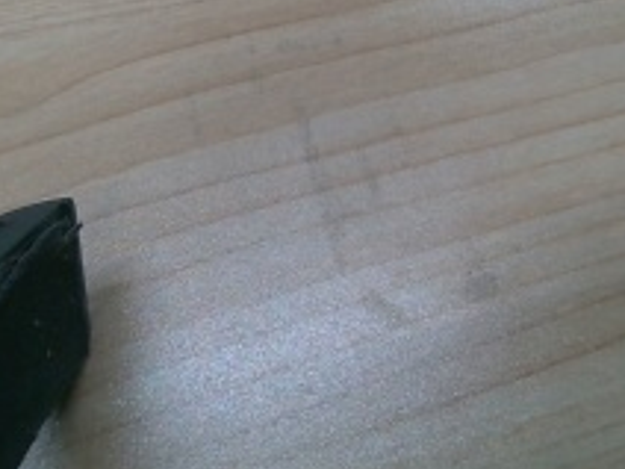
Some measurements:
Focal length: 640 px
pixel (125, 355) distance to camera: 100mm
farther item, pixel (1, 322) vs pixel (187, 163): Pixel (187, 163)
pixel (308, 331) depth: 102mm
